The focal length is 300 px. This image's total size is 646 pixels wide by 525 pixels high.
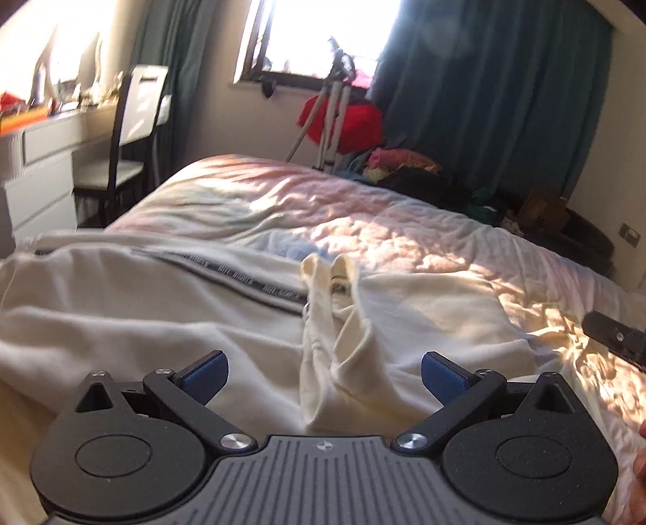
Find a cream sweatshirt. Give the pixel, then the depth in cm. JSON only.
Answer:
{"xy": [121, 307], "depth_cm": 23.6}

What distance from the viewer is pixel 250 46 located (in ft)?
4.606

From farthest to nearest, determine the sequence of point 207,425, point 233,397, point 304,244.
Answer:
point 304,244 > point 233,397 > point 207,425

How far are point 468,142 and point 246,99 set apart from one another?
53.67 inches

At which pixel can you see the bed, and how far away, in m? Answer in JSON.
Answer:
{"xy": [363, 218], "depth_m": 0.615}

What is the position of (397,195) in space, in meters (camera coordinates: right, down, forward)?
(0.188, -0.231, 0.762)

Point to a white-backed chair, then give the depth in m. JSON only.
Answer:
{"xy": [141, 121], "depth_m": 1.056}

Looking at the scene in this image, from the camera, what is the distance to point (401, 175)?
1.249 metres

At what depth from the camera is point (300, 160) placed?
1683 millimetres

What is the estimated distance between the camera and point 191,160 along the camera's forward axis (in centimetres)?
173.1

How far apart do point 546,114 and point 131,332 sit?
2254 millimetres

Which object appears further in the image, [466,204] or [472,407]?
[466,204]

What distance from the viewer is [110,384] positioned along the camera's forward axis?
7.5cm

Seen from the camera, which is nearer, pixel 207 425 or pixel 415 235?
pixel 207 425

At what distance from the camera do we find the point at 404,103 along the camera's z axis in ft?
4.663

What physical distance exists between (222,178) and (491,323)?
22.02 inches

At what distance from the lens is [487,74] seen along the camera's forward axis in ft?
4.168

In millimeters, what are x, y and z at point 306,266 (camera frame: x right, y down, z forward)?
(-25, -21, 375)

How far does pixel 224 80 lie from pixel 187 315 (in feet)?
5.925

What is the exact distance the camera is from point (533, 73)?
1.182m
